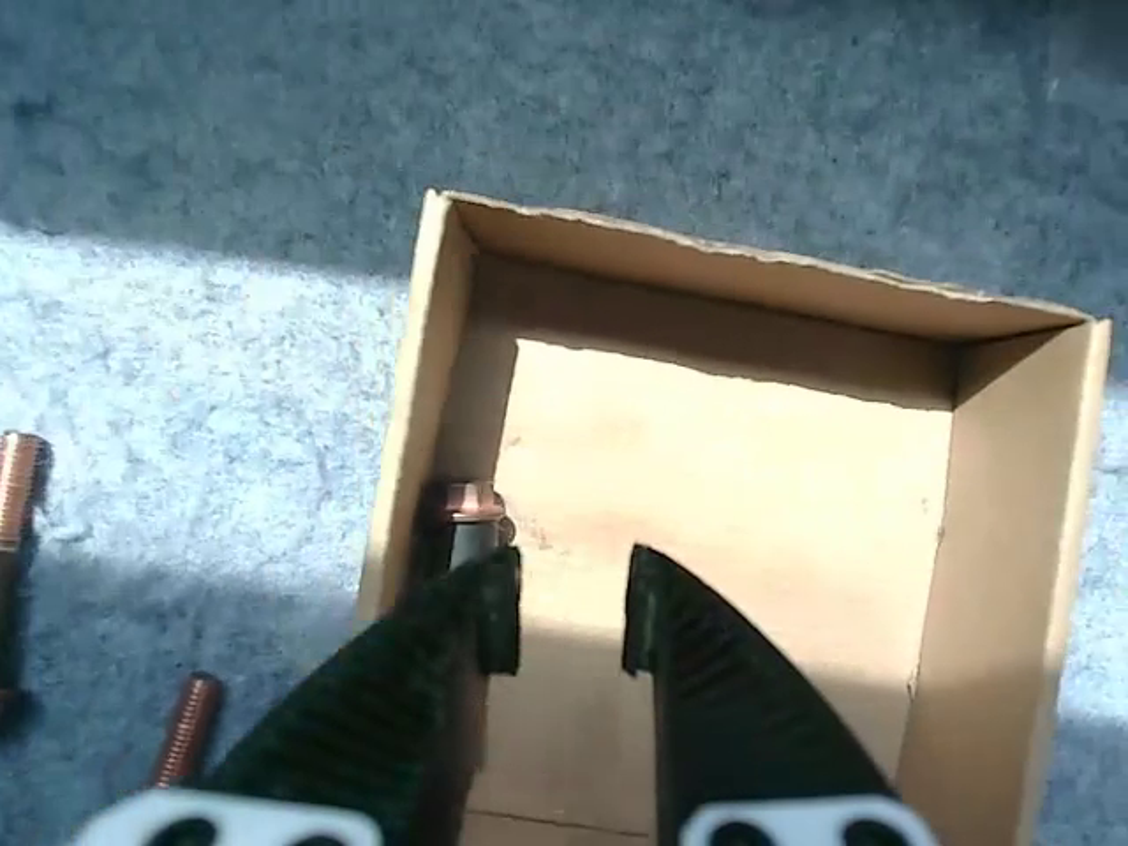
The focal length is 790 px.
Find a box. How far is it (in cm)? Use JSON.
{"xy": [855, 448], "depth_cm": 21.9}
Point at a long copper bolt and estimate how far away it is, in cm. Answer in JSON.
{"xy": [201, 695], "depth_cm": 20.3}
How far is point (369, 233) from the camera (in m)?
0.211
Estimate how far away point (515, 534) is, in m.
0.213
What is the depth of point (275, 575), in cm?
20.9
